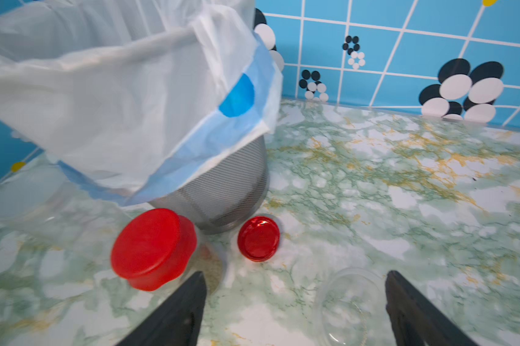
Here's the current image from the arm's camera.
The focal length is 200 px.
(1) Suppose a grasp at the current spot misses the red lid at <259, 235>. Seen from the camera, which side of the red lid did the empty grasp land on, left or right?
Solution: right
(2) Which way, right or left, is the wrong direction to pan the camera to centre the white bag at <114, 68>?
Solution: right
